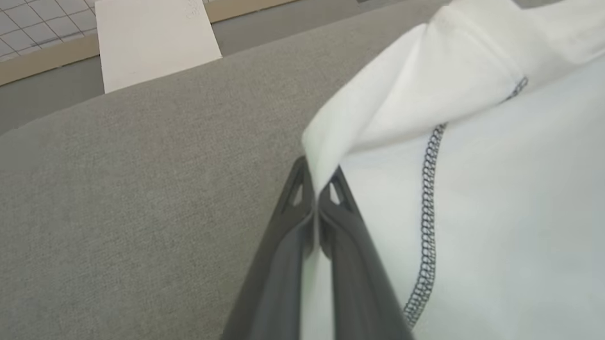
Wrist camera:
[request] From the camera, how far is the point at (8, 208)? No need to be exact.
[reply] 26 cm
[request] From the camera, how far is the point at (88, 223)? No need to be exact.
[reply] 24 cm
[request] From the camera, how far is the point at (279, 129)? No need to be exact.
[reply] 27 cm
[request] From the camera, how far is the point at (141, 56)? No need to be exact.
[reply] 58 cm
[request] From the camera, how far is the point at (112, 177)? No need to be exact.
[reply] 26 cm
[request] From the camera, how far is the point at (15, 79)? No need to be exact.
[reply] 72 cm
